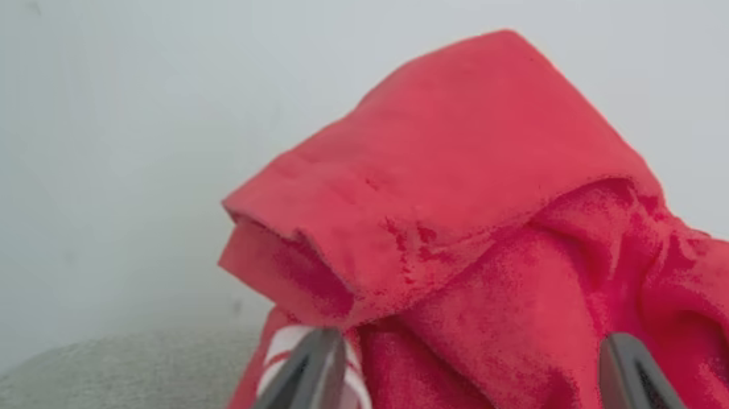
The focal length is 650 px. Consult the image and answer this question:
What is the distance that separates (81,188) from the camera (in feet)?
1.17

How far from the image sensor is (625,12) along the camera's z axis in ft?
1.16

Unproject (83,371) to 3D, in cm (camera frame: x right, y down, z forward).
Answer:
(-9.8, 5.9, 23.7)

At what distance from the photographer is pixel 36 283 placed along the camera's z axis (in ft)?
1.24

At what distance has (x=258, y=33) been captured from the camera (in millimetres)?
333

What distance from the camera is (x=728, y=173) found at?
0.42m

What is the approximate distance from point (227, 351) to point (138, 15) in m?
0.16

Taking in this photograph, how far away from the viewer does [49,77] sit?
1.075ft

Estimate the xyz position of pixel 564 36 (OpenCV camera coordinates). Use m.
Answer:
(0.109, -0.093, 0.357)

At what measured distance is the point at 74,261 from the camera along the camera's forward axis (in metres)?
0.38

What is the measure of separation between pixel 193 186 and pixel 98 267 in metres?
0.07

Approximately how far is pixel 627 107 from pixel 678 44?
4.5 cm

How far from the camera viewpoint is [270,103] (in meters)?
0.35

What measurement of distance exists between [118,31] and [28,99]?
0.05 metres

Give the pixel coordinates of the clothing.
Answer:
[453, 178]
